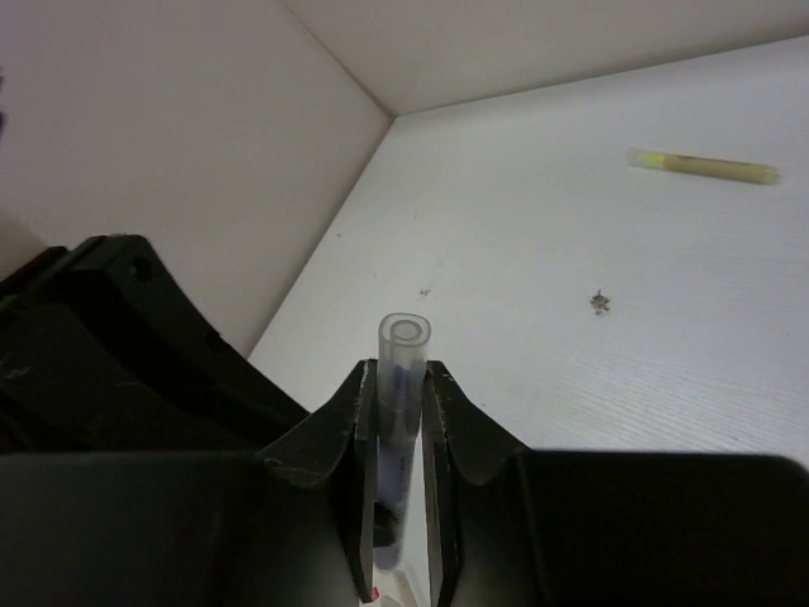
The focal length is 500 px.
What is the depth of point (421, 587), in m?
0.359
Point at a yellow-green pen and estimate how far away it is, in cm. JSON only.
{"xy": [704, 166], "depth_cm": 37.7}
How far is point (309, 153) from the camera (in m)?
0.753
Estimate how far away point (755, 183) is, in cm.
35.0
